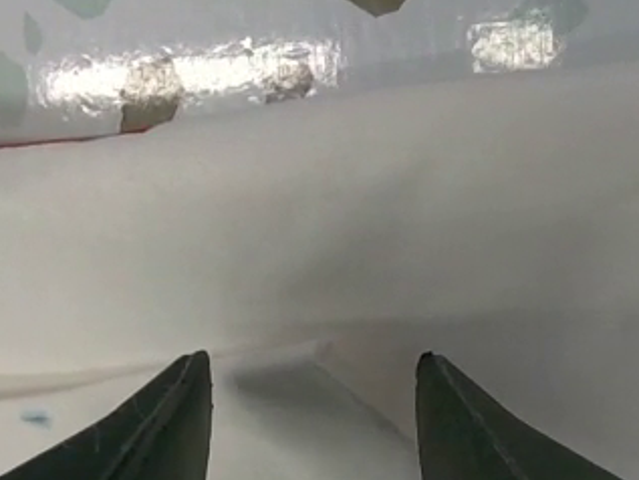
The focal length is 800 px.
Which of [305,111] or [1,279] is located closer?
[305,111]

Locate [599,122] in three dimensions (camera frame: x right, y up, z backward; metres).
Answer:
(0.049, 0.020, -0.139)

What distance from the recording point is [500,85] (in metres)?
0.143

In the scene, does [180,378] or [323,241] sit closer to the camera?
[180,378]

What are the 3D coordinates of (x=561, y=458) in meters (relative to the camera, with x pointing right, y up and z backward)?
(0.029, -0.026, -0.094)

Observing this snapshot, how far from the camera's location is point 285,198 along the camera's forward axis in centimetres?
15.7

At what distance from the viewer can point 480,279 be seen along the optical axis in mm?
152

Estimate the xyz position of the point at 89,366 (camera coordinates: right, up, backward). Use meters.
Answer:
(-0.054, -0.030, -0.186)

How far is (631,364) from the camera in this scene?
148 mm

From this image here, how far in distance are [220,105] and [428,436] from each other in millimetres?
79

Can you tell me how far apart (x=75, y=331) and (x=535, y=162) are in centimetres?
11.0

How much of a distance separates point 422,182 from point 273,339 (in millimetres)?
47

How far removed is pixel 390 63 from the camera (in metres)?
0.152

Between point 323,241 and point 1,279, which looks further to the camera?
point 1,279

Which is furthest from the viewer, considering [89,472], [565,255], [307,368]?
[307,368]

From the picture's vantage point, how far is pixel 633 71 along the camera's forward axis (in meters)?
0.138

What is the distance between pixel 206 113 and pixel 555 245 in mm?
75

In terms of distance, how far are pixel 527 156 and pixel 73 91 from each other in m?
0.100

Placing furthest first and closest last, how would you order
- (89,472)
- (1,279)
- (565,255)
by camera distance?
1. (1,279)
2. (565,255)
3. (89,472)

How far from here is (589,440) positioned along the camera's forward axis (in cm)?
15.3

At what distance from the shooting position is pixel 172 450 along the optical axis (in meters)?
0.106

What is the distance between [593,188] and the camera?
141 millimetres

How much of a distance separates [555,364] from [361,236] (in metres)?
0.045
